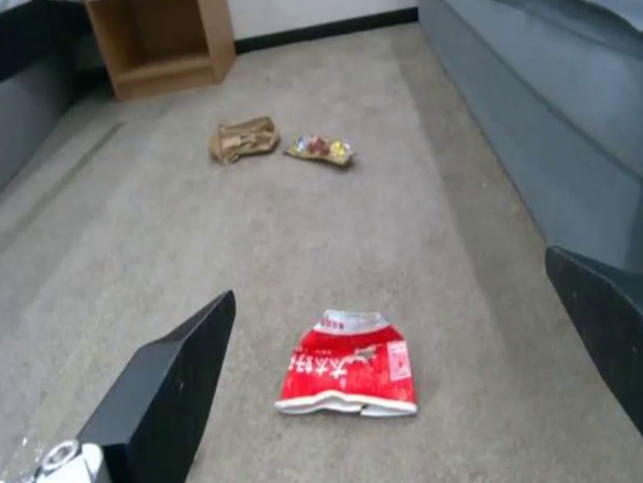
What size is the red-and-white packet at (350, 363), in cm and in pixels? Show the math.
Actual size ≈ 15.1 cm
Edge pixels: (290, 361), (409, 365)
Size in pixels = √((409 - 290)² + (365 - 361)²) = 119 px
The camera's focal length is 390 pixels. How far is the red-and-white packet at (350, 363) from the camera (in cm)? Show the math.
Distance from the camera = focal length · actual size / size in pixels = 390 · 15.1 / 119 = 49.5 cm
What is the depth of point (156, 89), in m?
1.459
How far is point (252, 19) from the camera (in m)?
1.677
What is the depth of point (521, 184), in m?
0.680
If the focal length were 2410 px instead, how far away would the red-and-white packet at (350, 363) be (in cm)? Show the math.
Distance from the camera = focal length · actual size / size in pixels = 2410 · 15.1 / 119 = 305.8 cm
